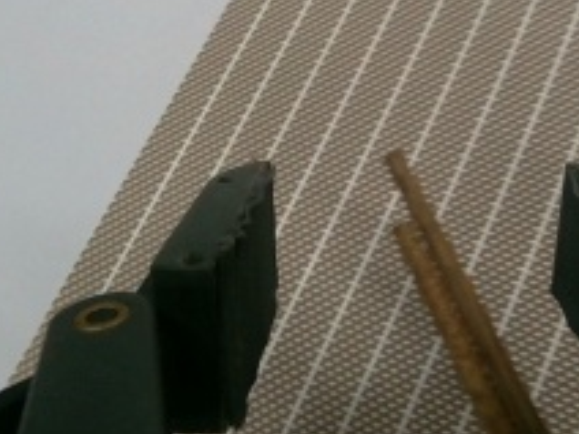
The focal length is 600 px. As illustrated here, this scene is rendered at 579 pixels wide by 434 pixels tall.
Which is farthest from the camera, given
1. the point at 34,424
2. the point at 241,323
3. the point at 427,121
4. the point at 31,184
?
the point at 31,184

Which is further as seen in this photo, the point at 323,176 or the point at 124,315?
the point at 323,176

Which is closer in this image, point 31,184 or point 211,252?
point 211,252

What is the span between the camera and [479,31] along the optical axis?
0.163m

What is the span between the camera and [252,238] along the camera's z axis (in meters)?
0.085

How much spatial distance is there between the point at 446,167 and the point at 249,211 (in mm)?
86

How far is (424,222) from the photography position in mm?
153

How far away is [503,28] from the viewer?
16.1cm

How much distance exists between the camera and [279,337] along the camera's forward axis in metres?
0.158

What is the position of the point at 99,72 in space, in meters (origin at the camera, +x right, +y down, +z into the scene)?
(-0.060, -0.047, 0.195)

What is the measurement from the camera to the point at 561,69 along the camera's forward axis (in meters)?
0.154

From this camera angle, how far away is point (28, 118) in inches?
7.78

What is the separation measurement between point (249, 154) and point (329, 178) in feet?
0.082

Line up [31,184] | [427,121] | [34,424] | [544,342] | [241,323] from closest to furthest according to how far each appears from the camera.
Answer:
[34,424], [241,323], [544,342], [427,121], [31,184]

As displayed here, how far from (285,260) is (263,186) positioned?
72mm

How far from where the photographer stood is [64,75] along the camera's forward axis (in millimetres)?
198

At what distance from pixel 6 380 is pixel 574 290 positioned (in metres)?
0.153

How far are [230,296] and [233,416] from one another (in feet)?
0.051

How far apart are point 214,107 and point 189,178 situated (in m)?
0.023

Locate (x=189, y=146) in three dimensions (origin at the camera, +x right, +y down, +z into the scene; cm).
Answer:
(-2.9, -2.1, 17.9)

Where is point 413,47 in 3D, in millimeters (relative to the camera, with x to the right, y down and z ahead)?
(36, -49, 167)

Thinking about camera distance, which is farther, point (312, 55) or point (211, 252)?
point (312, 55)

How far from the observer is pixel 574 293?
0.295ft
